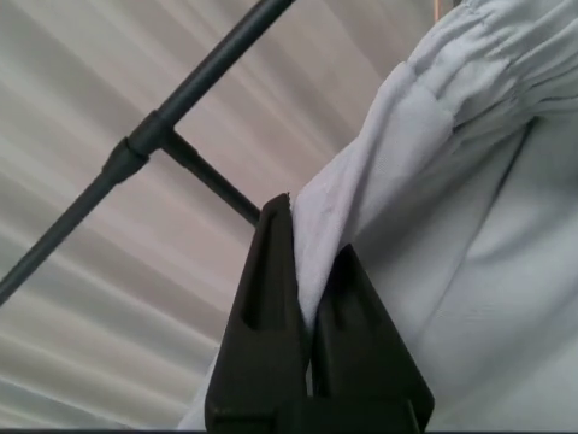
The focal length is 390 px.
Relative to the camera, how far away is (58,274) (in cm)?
112.0

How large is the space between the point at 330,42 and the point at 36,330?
1251 mm

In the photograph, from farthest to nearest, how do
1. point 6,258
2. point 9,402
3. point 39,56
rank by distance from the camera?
point 9,402 → point 6,258 → point 39,56

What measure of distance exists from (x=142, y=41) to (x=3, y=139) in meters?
0.426

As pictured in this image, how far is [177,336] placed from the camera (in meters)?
1.385

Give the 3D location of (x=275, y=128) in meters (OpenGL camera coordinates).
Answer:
(-0.044, 0.265, -1.172)

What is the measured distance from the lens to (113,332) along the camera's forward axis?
1.270 metres

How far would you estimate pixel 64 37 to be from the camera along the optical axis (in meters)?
0.869

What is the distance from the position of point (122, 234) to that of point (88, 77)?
460 mm

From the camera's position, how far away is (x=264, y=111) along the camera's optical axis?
44.66 inches

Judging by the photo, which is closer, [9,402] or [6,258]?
[6,258]

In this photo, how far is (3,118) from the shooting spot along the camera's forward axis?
2.937 ft

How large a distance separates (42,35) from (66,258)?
0.602 metres

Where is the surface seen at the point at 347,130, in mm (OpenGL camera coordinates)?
(180, 270, -1244)

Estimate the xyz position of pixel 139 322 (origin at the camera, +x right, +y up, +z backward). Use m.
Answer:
(-0.513, -0.360, -1.295)

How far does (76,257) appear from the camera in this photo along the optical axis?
1115 mm

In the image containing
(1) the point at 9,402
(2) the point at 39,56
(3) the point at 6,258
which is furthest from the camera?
(1) the point at 9,402

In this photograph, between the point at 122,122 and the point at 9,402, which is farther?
the point at 9,402

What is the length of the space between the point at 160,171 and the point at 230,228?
0.984ft

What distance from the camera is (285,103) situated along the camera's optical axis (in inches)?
44.85

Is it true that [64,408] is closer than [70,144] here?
No

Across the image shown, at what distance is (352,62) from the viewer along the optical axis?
3.722 feet

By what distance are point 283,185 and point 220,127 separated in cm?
28.3
